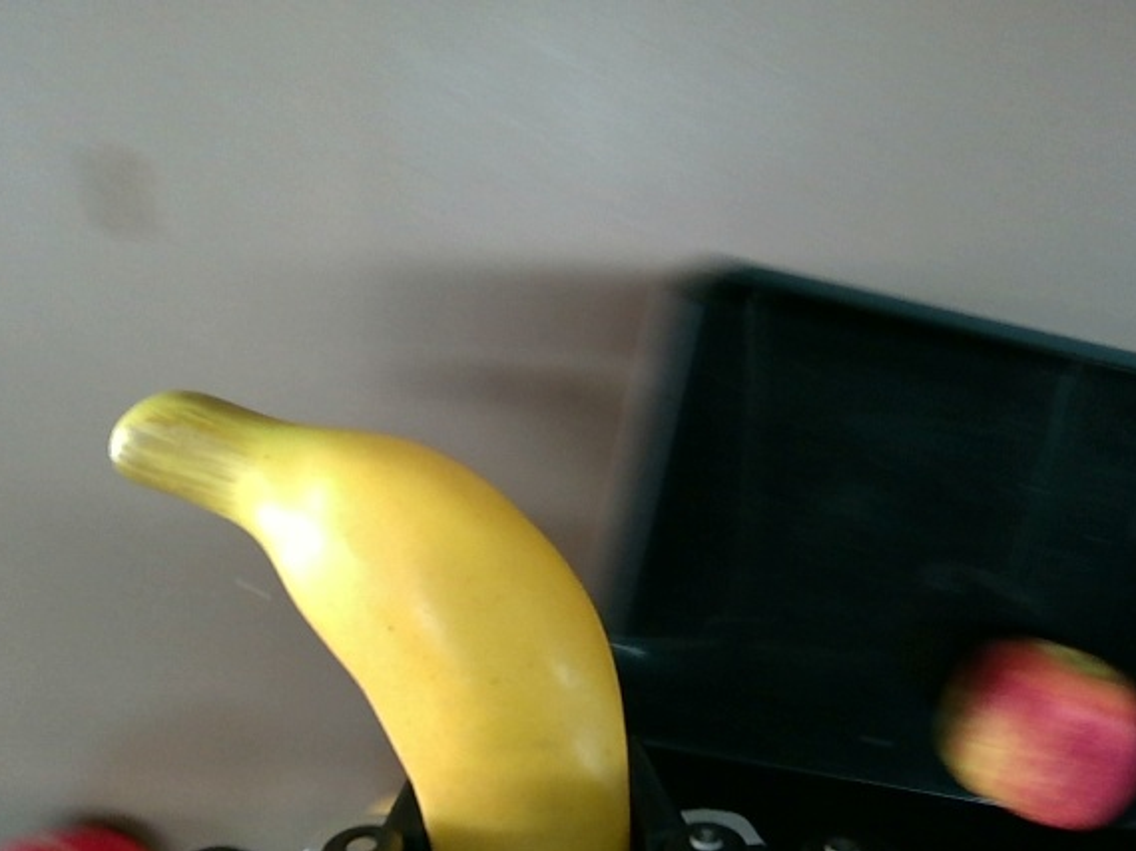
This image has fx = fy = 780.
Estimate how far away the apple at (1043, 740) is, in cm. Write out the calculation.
True span ≈ 7.3 cm
Endpoints: (1010, 810), (1086, 652)
Span in the image = √((1086 - 1010)² + (810 - 652)²) = 175 px
Depth = focal length · true span / span in the image = 780 · 7.3 / 175 = 32.5 cm
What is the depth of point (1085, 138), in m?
0.276
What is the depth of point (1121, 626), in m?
0.347
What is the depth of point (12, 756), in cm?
38.2
